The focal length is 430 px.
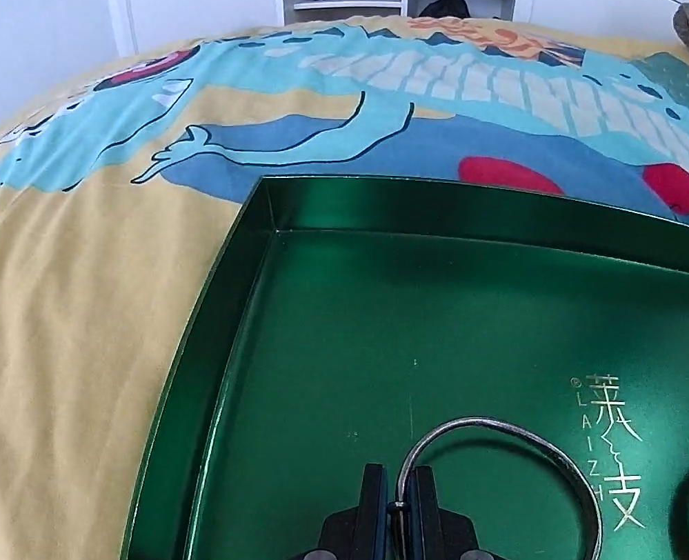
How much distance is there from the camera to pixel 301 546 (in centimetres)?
10.8

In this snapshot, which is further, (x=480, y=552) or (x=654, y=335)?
(x=654, y=335)

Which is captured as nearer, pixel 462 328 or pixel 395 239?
pixel 462 328

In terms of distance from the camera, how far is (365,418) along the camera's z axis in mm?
138

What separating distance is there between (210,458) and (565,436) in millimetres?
124

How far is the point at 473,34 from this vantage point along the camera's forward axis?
61.1cm

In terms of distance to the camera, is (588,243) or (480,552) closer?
(480,552)

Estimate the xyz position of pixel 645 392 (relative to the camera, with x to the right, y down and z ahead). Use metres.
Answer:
(0.121, 0.041, 0.136)

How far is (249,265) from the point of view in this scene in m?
0.176

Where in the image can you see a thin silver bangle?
(525, 434)

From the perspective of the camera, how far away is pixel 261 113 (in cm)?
33.6

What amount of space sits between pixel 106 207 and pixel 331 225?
6.43 inches

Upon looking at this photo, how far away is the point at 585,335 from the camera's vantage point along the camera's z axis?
15.7cm

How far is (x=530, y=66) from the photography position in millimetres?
449

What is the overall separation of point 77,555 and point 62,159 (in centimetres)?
36.2

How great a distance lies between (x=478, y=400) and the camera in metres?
0.140

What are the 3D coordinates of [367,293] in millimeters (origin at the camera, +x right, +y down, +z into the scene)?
(10, 6, 179)

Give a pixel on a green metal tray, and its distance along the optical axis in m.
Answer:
(264,227), 0.194 m

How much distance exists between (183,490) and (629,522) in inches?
5.82
